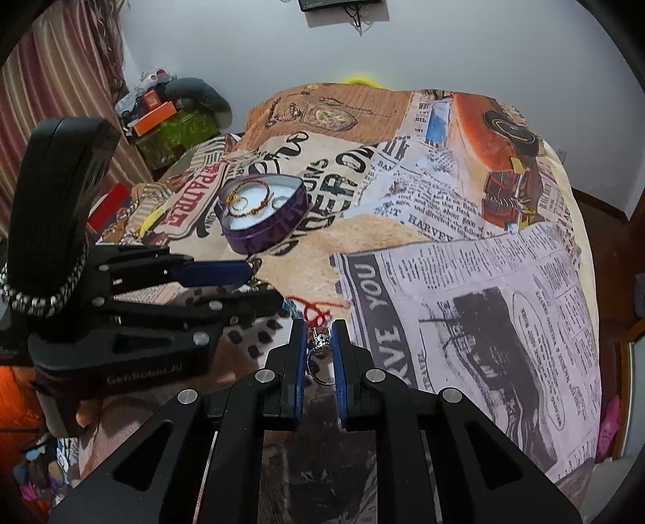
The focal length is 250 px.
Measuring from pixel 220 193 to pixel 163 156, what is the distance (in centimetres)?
153.4

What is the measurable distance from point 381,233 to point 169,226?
0.826 ft

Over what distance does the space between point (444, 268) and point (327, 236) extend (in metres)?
0.105

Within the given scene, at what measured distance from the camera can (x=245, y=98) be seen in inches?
51.72

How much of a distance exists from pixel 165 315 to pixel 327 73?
144.6 cm

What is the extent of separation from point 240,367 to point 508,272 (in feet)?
0.791

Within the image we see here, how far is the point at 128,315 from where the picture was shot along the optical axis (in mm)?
89

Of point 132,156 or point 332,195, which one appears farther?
point 132,156

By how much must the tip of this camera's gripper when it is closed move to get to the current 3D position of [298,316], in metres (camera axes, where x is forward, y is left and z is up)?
(0.030, 0.011, 0.004)

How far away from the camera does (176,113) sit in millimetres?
1160

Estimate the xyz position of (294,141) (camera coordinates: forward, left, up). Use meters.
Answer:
(0.383, 0.034, 0.211)

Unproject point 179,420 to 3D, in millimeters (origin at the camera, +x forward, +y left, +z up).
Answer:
(54, 39, -44)

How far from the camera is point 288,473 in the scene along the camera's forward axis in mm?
84

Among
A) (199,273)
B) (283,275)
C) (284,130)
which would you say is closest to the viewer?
(199,273)

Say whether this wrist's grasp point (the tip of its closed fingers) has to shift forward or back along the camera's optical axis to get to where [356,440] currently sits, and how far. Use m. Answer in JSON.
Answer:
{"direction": "back", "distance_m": 0.031}

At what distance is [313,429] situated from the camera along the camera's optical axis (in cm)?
10.6

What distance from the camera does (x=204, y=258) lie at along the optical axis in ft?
0.820

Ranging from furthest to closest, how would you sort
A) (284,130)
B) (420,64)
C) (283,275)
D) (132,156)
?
(132,156), (420,64), (284,130), (283,275)

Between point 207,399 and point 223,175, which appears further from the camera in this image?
point 223,175

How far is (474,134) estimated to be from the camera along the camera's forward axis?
1.342 ft

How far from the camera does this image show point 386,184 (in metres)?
0.278

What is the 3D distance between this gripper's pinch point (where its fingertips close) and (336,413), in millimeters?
44

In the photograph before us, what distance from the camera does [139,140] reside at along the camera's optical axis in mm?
1203

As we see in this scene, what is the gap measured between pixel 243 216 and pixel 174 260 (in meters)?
0.119

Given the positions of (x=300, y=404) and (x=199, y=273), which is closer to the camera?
(x=300, y=404)

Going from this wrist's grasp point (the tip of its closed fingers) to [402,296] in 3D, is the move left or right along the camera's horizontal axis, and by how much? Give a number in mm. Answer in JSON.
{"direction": "right", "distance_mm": 62}

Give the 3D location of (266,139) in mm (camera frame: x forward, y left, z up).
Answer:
(464, 100, 265)
